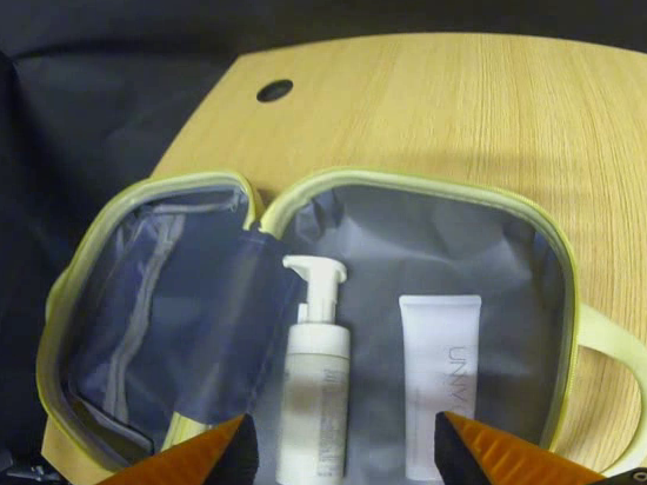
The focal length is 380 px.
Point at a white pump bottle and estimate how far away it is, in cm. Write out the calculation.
Position in the image: (315, 391)
Edge pixels: (284, 372), (348, 374)
Apparent size = sqrt((348 - 284)**2 + (374 - 372)**2) = 64 px
True size ~ 4.2 cm
Distance = focal length * true size / apparent size = 380 * 4.2 / 64 = 24.9 cm
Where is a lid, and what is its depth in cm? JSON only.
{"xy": [167, 311], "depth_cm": 30.4}
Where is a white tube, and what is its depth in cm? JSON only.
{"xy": [437, 380], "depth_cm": 22.4}
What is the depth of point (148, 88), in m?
0.595
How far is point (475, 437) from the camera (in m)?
0.116
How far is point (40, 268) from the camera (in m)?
0.696
